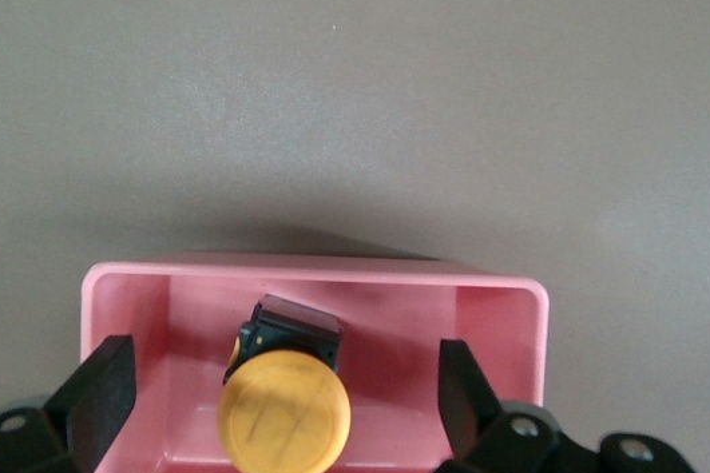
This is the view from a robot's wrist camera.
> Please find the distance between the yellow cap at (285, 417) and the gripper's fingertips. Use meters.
0.021 meters
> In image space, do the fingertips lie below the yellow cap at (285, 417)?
no
